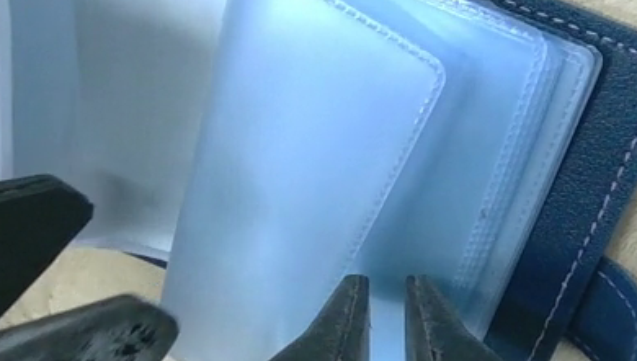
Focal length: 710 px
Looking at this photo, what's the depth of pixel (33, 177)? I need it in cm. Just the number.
16.1
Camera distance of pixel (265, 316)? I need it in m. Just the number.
0.161
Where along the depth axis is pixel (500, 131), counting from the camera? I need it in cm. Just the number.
12.4
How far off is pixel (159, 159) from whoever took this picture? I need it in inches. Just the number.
7.1
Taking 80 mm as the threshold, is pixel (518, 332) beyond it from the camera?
yes
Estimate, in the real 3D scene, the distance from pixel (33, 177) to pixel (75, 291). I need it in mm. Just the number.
107
